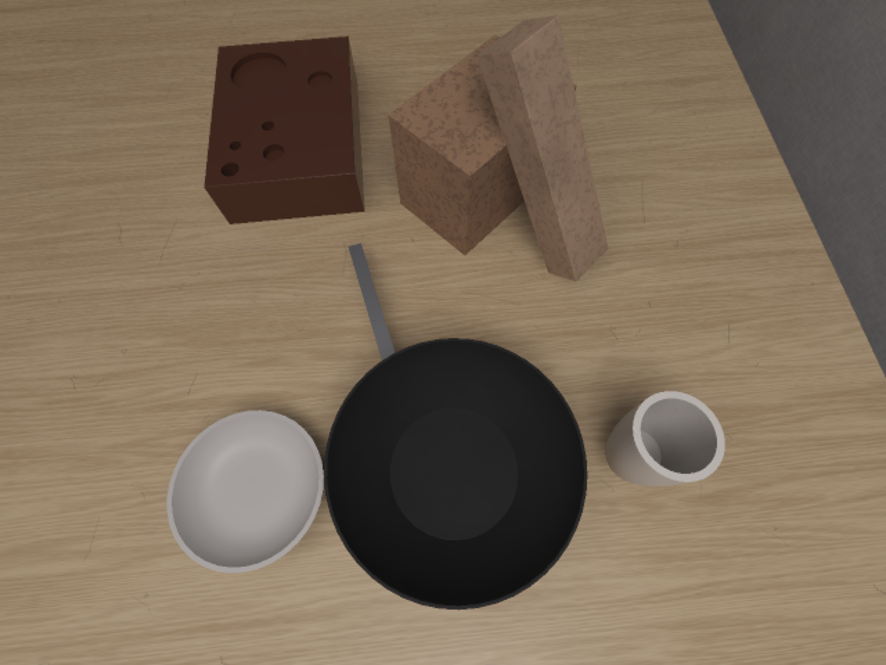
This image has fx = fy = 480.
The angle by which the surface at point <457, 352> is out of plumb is 19 deg.
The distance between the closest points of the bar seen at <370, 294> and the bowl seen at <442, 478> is 0.7in.
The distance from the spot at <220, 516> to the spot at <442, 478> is 5.7in.
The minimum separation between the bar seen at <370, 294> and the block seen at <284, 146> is 1.8in.
